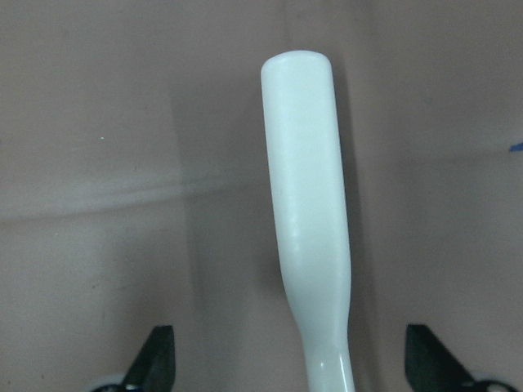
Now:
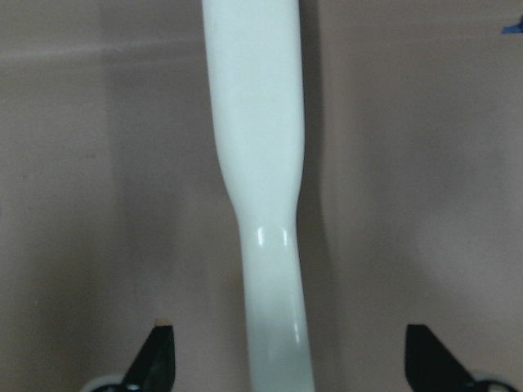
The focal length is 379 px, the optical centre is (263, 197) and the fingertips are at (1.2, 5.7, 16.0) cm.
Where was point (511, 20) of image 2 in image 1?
[516, 140]
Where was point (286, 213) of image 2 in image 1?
[340, 337]
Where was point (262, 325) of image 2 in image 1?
out of view
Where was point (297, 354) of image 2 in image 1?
out of view
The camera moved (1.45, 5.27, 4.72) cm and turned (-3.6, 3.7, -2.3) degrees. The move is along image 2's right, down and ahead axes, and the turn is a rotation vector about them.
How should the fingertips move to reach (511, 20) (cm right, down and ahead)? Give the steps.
Same point in image 1: (516, 140)
Lens distortion: small
Without the rotation = (516, 140) rotated by (3.6, -3.7, 2.3) degrees = (487, 128)
Parallax in y = 128 - 20 = 108 px
Pixels from centre = 128 - 197 = -69 px
Depth = (focal length * move down - pixels from centre * move ahead) / parallax = (379 * 5.27 - (-69) * 4.72) / 108 = (1997.33 - (-325.68)) / 108 = 2323.01 / 108 = 21.5 cm
Right of the camera = (x - centre x) * depth / focal length = (511 - 263) * 21.5 / 379 = 14.1 cm
Down from the camera = (y - centre y) * depth / focal length = (20 - 197) * 21.5 / 379 = -10.0 cm
Offset = (right, down, depth) - fingertips = (14.1, -10.0, 21.5) - (1.2, 5.7, 16.0) = (12.9, -15.7, 5.5) cm
Would the fingertips close on that exact spot? no
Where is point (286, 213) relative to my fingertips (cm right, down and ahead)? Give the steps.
Same point in image 1: (340, 337)
Lens distortion: small
Without the rotation = (340, 337) rotated by (3.6, -3.7, 2.3) degrees = (308, 312)
Parallax in y = 312 - 213 = 99 px
Pixels from centre = 312 - 197 = 115 px
Depth = (focal length * move down - pixels from centre * move ahead) / parallax = (379 * 5.27 - 115 * 4.72) / 99 = (1997.33 - 542.8) / 99 = 1454.53 / 99 = 14.7 cm
Right of the camera = (x - centre x) * depth / focal length = (286 - 263) * 14.7 / 379 = 0.9 cm
Down from the camera = (y - centre y) * depth / focal length = (213 - 197) * 14.7 / 379 = 0.6 cm
Offset = (right, down, depth) - fingertips = (0.9, 0.6, 14.7) - (1.2, 5.7, 16.0) = (-0.3, -5.1, -1.3) cm
Would the fingertips close on that exact spot? no
